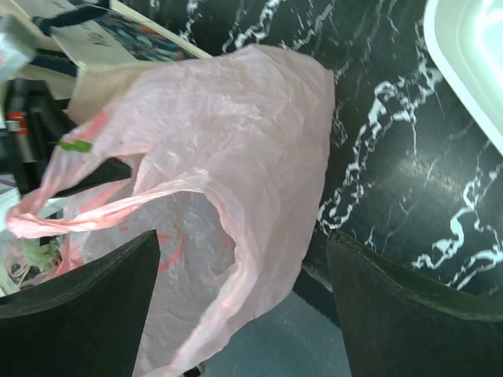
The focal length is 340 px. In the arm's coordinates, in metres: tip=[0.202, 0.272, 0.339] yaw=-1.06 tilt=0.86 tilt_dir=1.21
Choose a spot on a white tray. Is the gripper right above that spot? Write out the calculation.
White tray: pixel (495, 87)
Where the gripper would land: (404, 152)
Gap right in the picture: about 0.079 m
Gap up in the picture: about 0.071 m
Picture right, in the arm's axes = (cos(yaw), sin(yaw)) = (cos(-1.06), sin(-1.06)) = (0.489, -0.872)
Picture up, in the arm's axes = (-sin(yaw), cos(yaw)) = (0.872, 0.489)
Move = gap right * picture right + gap up * picture up = 0.079 * (0.489, -0.872) + 0.071 * (0.872, 0.489) = (0.101, -0.034) m
Target = tip + move = (0.202, 0.272) + (0.101, -0.034) = (0.303, 0.238) m
Length of the move = sqrt(0.101^2 + (-0.034)^2) = 0.107 m
Lined up (within 0.02 m)? 0.107 >= 0.02, so no
